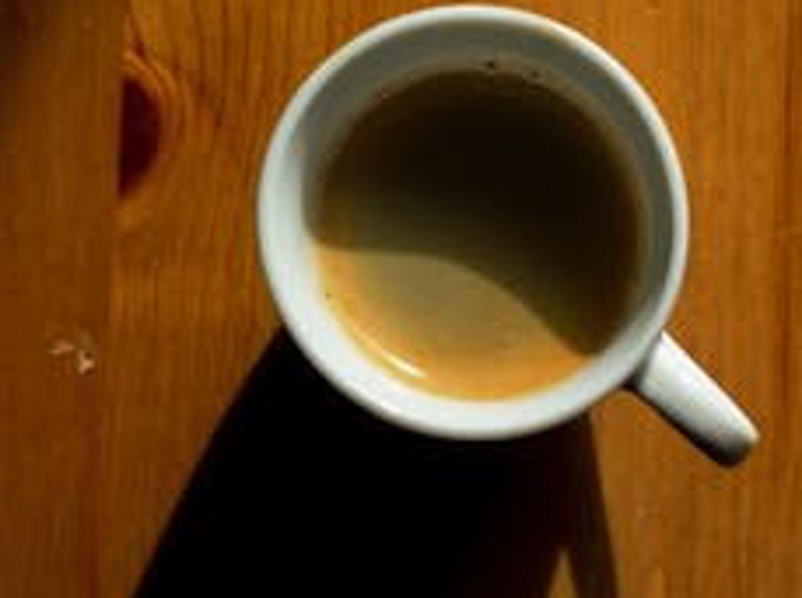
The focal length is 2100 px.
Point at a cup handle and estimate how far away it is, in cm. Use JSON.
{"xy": [695, 403], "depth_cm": 39.7}
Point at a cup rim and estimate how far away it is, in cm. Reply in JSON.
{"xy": [369, 368], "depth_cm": 40.9}
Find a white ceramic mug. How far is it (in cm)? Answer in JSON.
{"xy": [635, 148], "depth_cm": 41.0}
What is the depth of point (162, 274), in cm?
44.7
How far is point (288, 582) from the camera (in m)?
0.447
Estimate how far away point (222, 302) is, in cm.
44.7
